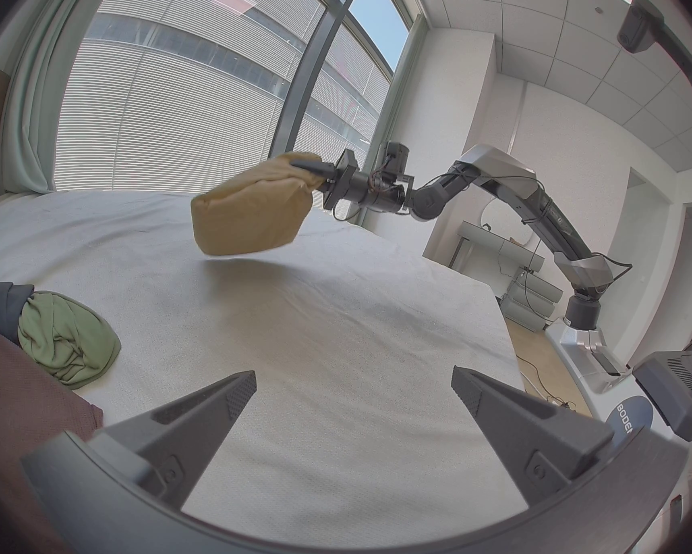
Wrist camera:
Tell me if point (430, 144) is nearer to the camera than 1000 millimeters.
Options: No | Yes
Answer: No
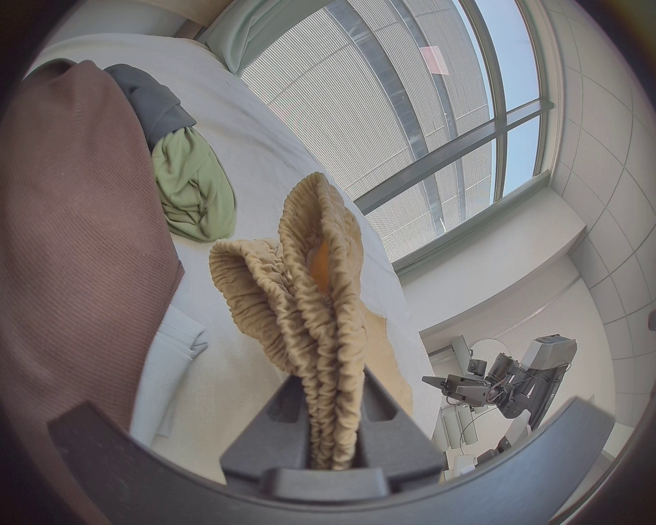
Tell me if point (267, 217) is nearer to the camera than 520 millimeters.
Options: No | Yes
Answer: Yes
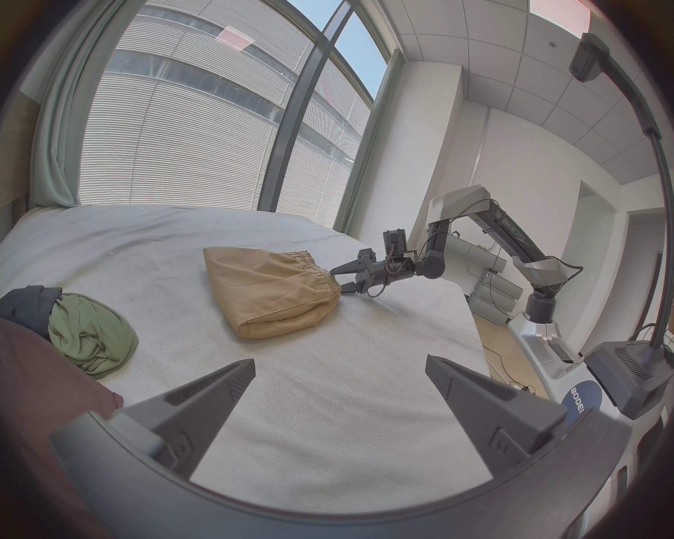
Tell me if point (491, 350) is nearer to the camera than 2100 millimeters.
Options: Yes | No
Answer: Yes
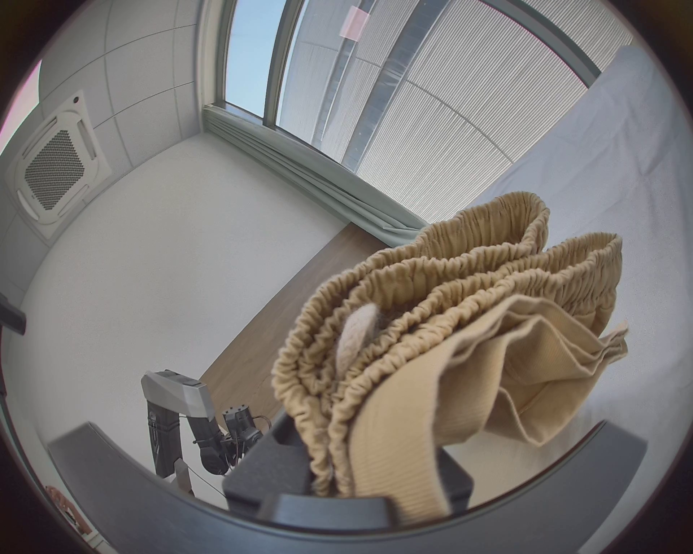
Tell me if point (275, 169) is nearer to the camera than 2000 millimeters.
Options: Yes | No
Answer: Yes
